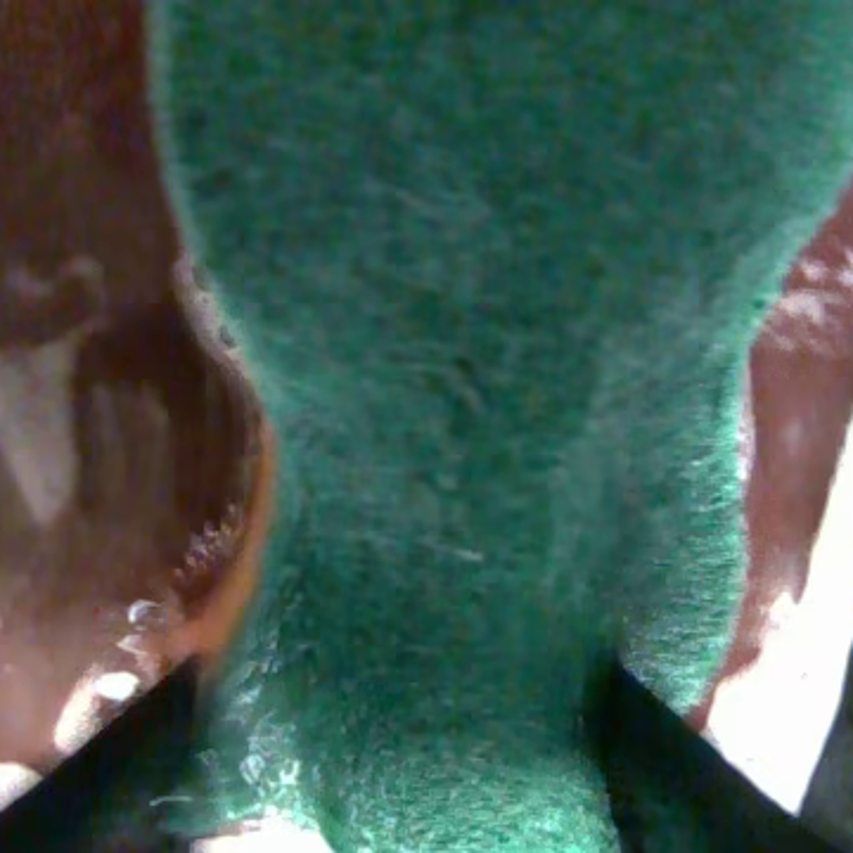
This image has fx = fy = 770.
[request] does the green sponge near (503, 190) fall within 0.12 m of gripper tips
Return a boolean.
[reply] true
